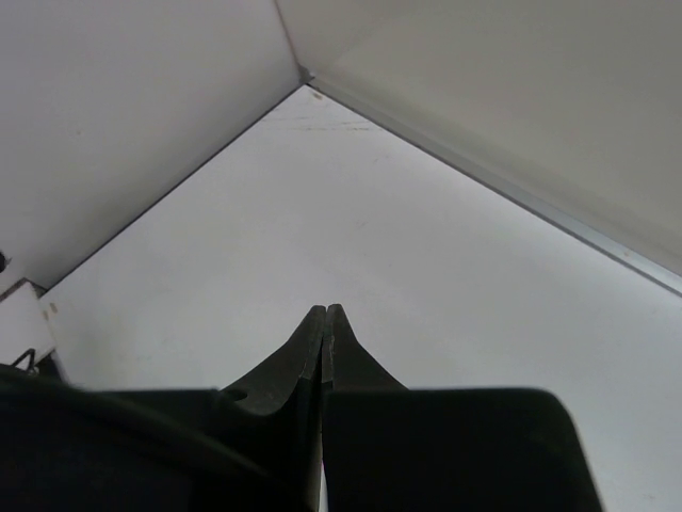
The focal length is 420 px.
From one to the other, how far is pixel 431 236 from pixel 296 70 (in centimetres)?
58.2

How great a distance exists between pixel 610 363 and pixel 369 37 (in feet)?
1.969

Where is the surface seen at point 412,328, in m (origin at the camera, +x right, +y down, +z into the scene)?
(0.096, 0.095, 0.580)

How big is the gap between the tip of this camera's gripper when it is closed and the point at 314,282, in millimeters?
510

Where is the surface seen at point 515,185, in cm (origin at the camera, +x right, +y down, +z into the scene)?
(27.0, -11.6, 65.7)

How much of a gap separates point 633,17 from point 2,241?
98.7cm

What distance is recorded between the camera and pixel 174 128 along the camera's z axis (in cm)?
86.3

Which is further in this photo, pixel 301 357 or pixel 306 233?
pixel 306 233

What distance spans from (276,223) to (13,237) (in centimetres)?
49.9

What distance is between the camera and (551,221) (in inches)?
24.03

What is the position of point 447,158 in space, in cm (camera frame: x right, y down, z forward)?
(17.7, -17.2, 71.8)

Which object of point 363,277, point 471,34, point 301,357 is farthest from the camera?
point 363,277

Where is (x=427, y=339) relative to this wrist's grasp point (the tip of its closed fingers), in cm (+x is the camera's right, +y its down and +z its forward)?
(11.9, 8.9, 41.8)

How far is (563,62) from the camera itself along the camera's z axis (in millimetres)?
462

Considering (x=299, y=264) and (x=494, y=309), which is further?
(x=299, y=264)

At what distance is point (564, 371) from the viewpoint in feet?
1.655

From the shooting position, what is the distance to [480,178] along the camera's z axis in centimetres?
68.0

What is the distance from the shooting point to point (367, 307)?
613 millimetres

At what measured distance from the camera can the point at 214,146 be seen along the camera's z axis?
0.950 meters

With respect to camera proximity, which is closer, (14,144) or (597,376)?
(597,376)

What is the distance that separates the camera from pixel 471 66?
0.571 meters

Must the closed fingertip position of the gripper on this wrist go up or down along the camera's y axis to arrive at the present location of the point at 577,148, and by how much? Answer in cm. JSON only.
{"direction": "up", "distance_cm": 16.0}

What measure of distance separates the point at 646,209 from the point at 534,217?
13.8cm

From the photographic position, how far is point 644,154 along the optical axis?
465 millimetres

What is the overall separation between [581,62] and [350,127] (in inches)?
17.28

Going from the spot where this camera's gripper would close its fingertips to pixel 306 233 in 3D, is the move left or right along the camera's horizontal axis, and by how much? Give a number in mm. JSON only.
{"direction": "left", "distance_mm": 56}

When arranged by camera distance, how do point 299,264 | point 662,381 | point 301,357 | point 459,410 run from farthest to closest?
point 299,264 > point 662,381 > point 301,357 > point 459,410
